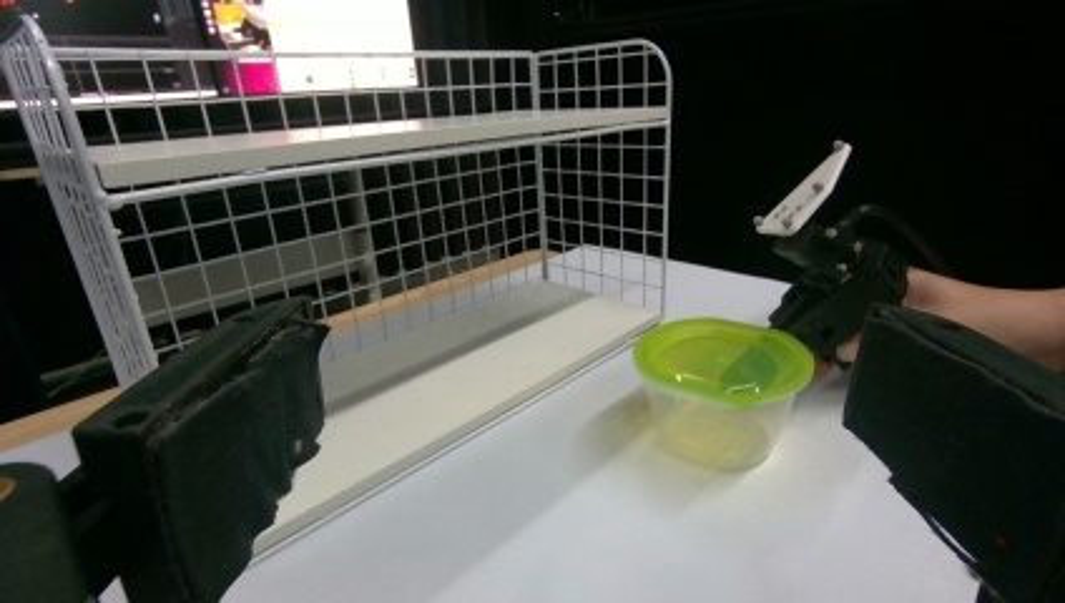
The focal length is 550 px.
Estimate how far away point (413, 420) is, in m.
0.37
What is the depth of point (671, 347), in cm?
36.9
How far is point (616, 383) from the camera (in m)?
0.43
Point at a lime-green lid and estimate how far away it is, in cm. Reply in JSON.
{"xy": [737, 363], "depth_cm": 35.8}
